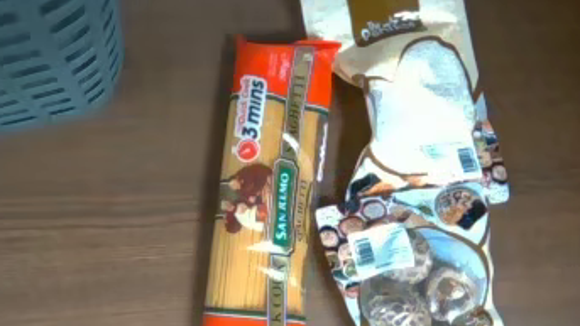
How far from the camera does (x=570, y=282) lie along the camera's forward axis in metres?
0.510

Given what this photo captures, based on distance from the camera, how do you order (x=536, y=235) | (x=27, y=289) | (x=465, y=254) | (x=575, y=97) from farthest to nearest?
1. (x=575, y=97)
2. (x=536, y=235)
3. (x=465, y=254)
4. (x=27, y=289)

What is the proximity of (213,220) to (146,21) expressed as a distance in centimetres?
19.7

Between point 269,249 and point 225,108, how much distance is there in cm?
14.1

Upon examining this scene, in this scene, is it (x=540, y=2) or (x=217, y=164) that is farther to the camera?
(x=540, y=2)

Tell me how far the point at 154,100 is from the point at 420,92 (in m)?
0.238

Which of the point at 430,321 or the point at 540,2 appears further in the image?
the point at 540,2

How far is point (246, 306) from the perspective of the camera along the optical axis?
0.422m

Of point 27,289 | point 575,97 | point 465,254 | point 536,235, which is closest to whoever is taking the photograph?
point 27,289

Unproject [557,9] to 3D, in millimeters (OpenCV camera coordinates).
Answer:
(275, -157, 585)

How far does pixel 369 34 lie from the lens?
1.712 feet

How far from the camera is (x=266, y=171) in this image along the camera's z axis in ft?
1.481

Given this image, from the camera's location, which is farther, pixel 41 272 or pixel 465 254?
pixel 465 254

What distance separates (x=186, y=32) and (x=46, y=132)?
15.5 centimetres

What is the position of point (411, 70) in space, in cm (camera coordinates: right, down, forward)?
(10.9, -8.3, 50.5)

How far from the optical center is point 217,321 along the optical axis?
1.378 feet

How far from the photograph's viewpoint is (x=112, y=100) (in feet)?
1.597

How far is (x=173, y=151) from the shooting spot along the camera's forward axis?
0.483 meters

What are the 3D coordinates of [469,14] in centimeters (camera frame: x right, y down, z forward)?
(17.9, -14.8, 56.7)

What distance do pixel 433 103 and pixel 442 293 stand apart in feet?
0.551

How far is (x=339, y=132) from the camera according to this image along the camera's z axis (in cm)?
50.5

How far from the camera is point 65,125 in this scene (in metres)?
0.474

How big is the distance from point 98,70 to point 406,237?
278 millimetres
